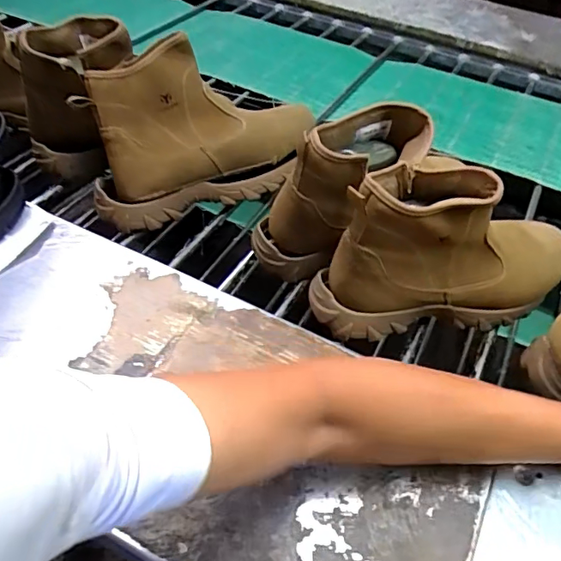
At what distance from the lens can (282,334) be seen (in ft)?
1.65

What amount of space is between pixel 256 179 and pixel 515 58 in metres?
0.72

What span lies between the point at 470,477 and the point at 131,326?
325 millimetres

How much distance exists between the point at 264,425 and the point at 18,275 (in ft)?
1.15

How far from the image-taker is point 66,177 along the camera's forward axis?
674 millimetres

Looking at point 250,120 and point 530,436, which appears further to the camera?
point 250,120

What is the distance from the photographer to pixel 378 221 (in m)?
0.46

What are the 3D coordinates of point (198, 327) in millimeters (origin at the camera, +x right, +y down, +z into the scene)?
(-79, 45, 504)

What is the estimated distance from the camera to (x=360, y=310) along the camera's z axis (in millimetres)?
527

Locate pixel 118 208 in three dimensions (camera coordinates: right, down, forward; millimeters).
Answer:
(-187, -84, 605)

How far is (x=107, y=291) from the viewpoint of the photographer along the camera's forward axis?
52.4 cm

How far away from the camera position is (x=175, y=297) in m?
0.53

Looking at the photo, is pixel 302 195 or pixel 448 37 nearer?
pixel 302 195

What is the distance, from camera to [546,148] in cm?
83.8

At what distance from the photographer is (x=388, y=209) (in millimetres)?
450

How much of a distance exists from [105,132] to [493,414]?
1.592 ft

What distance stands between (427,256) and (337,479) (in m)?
0.22

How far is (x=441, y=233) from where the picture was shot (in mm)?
469

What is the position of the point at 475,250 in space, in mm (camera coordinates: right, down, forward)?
(189, -29, 506)

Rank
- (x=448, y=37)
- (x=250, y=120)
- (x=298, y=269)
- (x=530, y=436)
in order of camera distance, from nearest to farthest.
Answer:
(x=530, y=436) → (x=298, y=269) → (x=250, y=120) → (x=448, y=37)

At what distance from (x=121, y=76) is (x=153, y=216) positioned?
0.16m

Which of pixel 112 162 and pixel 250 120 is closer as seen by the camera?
pixel 112 162

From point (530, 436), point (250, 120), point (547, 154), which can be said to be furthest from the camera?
point (547, 154)
